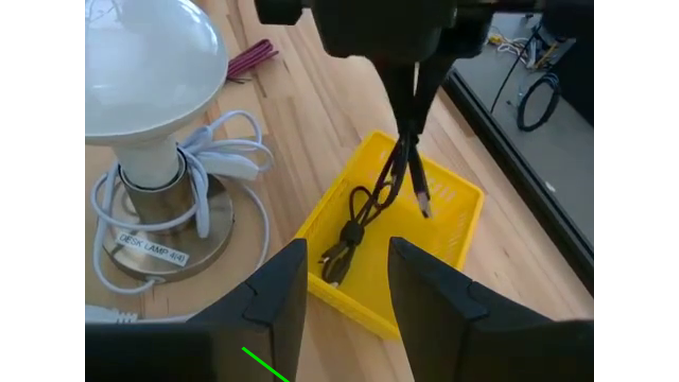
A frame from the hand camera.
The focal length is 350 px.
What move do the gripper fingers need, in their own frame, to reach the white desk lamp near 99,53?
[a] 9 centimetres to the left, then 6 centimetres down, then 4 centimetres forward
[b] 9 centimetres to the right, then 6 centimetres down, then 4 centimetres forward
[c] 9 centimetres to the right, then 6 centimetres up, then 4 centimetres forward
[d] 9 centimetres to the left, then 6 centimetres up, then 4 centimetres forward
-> [d] 9 centimetres to the left, then 6 centimetres up, then 4 centimetres forward
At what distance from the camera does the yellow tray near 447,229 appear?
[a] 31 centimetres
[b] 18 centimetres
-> [a] 31 centimetres
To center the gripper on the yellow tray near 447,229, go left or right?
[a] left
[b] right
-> [b] right
